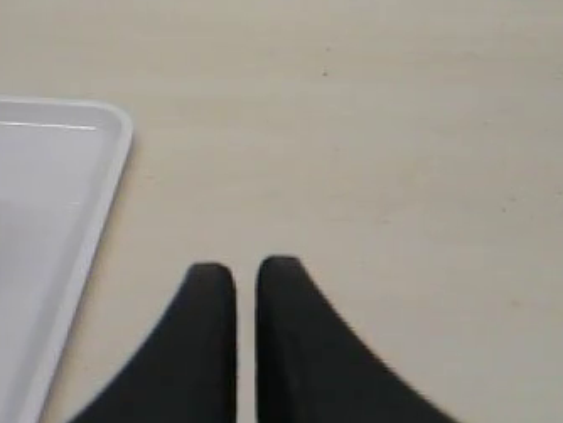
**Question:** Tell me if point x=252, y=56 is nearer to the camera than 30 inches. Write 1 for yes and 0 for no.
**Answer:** 1

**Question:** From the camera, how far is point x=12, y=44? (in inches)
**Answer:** 21.1 inches

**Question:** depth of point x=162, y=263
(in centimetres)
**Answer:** 38.9 centimetres

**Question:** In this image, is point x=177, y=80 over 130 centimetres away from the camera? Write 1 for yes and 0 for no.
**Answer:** 0

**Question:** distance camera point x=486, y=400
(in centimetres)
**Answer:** 34.4 centimetres

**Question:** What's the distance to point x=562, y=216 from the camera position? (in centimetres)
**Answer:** 43.3 centimetres

